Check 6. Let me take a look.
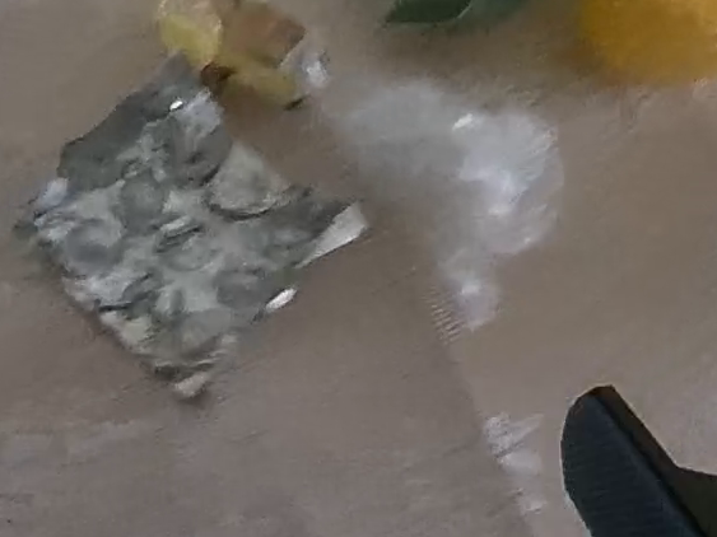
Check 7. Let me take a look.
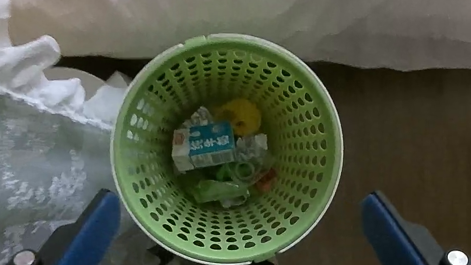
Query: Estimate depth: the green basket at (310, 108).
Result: about 38.5 cm
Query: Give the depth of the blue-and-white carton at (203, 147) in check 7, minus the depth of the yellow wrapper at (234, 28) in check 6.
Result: 25.0 cm
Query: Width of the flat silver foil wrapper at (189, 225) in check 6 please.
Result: about 7.4 cm
